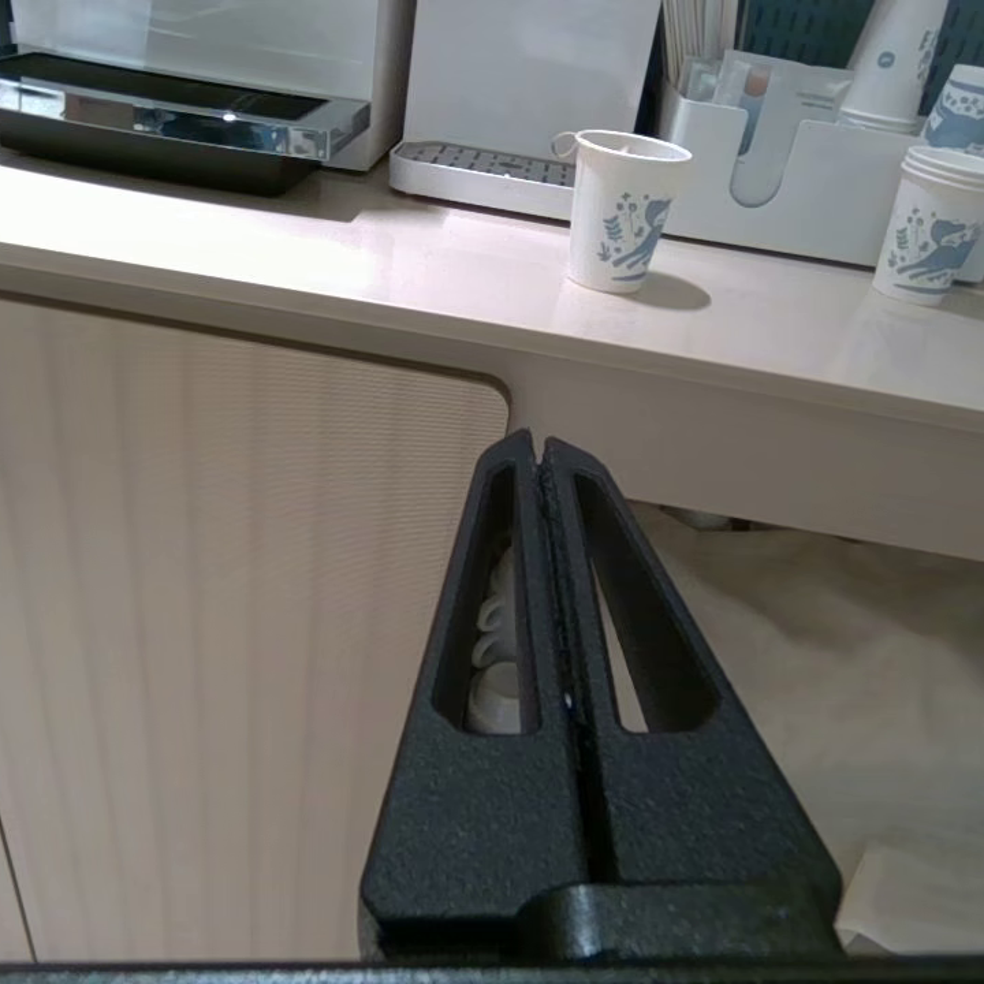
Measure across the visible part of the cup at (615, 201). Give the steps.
Real span ≈ 10.7 cm
Edge pixels: (604, 290), (624, 132)
Span in the image = sqrt((624 - 604)^2 + (290 - 132)^2) = 159 px
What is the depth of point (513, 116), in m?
0.754
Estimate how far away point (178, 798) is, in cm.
79.4
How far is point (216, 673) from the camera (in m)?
0.701
